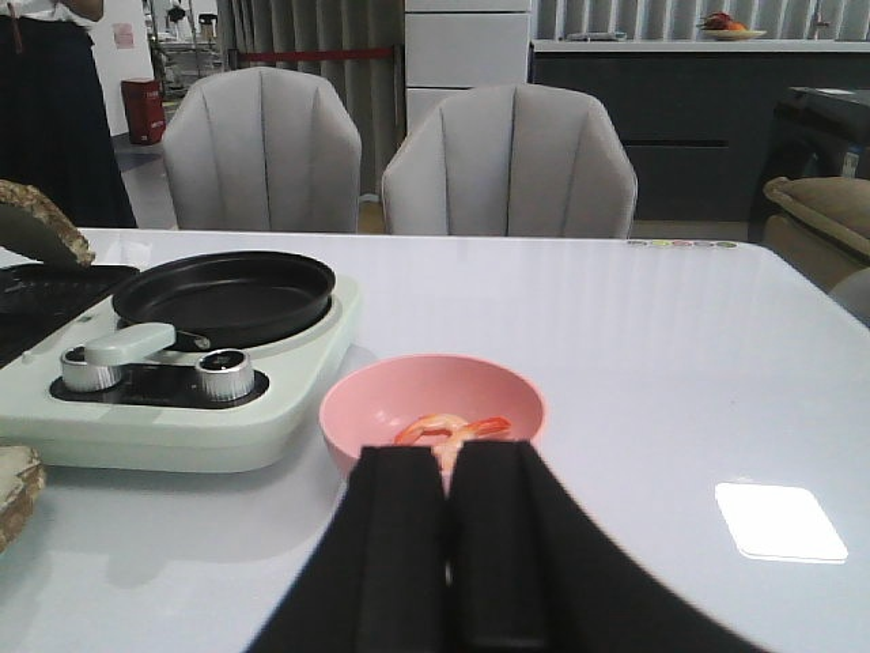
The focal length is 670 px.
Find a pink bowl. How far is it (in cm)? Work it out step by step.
Location: (385, 395)
Edge pixels: (320, 426), (534, 386)
Size in the image = sqrt((534 - 320)^2 + (426 - 386)^2) = 218 px
True size: about 13.4 cm
Distance from the camera = focal length * true size / size in the image = 670 * 13.4 / 218 = 41.2 cm
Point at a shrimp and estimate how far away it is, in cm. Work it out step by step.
Location: (439, 422)
Edge pixels: (398, 433), (465, 419)
Size in the image = sqrt((465 - 398)^2 + (433 - 419)^2) = 68 px
True size: about 4.5 cm
Distance from the camera = focal length * true size / size in the image = 670 * 4.5 / 68 = 44.3 cm
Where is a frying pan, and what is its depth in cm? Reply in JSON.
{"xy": [237, 299], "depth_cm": 55.2}
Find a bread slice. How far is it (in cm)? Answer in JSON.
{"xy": [37, 231], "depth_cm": 52.2}
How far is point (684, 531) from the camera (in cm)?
38.3
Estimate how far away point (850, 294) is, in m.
0.685
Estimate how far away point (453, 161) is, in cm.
133.2
